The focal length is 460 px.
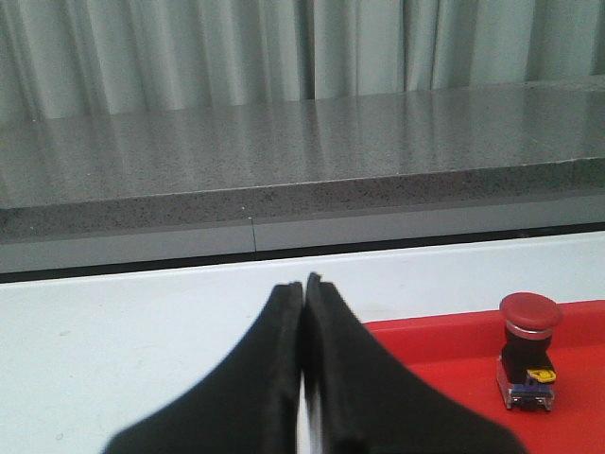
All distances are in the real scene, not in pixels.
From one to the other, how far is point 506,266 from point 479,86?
652mm

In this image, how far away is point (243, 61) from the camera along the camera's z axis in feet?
3.388

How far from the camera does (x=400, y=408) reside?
6.7 centimetres

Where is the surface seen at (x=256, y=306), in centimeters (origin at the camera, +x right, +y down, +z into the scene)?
(-4.9, 10.6, 48.7)

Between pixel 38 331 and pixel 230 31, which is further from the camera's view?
pixel 230 31

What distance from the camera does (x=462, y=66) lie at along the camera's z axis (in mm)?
1081

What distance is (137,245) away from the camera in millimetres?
575

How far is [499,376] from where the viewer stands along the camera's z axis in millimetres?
353

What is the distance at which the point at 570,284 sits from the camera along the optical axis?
0.474 meters

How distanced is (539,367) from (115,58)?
1.016 metres

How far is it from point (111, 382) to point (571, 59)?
3.745 ft

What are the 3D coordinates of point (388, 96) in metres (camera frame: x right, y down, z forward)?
(0.192, -0.247, 1.043)

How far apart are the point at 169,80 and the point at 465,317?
2.862 ft

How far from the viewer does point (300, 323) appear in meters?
0.107

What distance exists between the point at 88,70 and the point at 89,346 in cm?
80.3

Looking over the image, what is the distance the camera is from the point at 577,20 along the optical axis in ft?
3.413

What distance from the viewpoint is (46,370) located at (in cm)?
41.9

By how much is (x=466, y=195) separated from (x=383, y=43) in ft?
1.916

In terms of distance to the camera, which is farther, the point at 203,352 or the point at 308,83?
the point at 308,83

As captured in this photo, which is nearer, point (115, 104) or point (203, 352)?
point (203, 352)

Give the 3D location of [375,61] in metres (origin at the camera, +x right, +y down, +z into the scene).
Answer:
(0.162, -0.322, 1.041)

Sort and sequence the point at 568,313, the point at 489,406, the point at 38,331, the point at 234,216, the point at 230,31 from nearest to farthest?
the point at 489,406 → the point at 568,313 → the point at 38,331 → the point at 234,216 → the point at 230,31

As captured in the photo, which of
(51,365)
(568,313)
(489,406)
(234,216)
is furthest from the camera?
(234,216)
